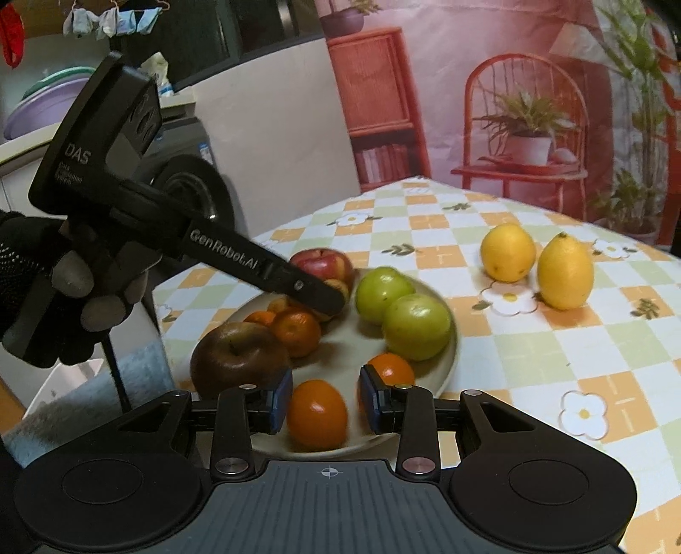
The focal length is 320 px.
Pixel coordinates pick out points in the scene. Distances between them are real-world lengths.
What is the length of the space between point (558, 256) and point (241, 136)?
4.095ft

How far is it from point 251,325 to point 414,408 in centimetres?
13.4

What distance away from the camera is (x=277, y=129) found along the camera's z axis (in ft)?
3.633

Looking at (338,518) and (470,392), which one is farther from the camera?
(470,392)

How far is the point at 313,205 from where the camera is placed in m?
1.255

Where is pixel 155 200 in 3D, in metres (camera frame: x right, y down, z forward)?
(-0.070, -0.040, 0.112)

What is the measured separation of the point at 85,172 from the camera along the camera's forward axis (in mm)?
100

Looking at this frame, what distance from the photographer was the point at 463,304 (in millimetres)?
264

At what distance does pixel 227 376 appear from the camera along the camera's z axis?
0.168 metres

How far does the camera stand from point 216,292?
0.385m

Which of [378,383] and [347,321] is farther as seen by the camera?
[347,321]

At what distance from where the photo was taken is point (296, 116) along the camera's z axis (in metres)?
1.063

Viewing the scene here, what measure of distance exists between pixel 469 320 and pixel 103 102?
0.283m

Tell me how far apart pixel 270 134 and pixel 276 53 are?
1.120 ft

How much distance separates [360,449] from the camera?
0.136 metres

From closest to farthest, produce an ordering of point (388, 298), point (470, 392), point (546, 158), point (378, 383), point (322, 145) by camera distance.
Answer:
point (470, 392)
point (378, 383)
point (388, 298)
point (546, 158)
point (322, 145)

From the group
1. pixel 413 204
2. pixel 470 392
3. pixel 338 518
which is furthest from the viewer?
pixel 413 204

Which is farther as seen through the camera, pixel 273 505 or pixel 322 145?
pixel 322 145

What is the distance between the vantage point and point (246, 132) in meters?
1.133

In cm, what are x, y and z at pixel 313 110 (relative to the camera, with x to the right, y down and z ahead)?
(-4.8, -69.9, 103.5)

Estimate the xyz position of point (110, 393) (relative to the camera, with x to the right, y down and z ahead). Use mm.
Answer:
(-209, 91, 246)

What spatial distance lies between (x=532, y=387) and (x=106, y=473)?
0.225 metres

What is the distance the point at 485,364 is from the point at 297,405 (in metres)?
0.143
